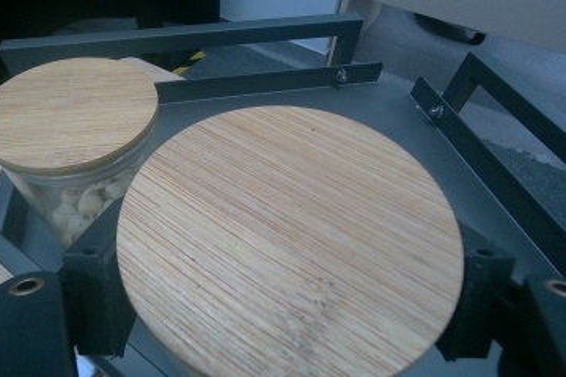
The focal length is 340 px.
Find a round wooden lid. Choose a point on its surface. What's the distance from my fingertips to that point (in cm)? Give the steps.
Where the fingertips would meet: at (263, 208), depth ≈ 11.2 cm
Round wooden lid: at (290, 241), depth ≈ 6.7 cm
Forward = object depth − fingertip depth = 6.7 − 11.2 = -4.5 cm
Right of the fingertips ≈ 0.2 cm
Down from the fingertips ≈ 0.4 cm
Straight-line distance = √(forward² + right² + down²) = √((-4.5)² + 0.2² + 0.4²) = 4.5 cm
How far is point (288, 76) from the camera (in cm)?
26.5
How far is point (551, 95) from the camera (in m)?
1.499
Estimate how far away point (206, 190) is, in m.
0.075
